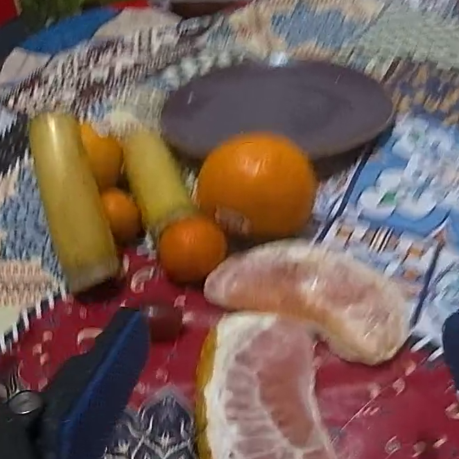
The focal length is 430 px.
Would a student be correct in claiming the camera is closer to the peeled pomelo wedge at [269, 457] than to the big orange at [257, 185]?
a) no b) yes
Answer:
b) yes
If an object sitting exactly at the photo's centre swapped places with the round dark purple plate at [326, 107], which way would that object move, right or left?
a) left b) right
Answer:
b) right
